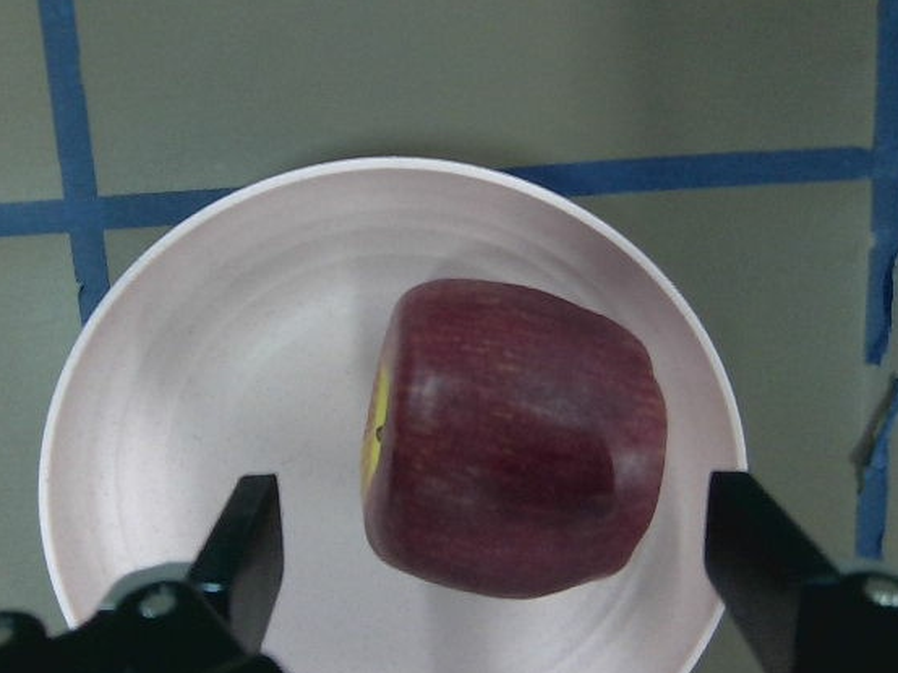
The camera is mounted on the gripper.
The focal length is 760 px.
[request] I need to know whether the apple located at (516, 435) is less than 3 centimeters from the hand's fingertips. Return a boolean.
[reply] true
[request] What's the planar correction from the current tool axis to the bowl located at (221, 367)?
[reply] 7.7 centimeters to the left, 0.9 centimeters up
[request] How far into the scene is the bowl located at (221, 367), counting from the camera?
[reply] ~22.4 centimeters
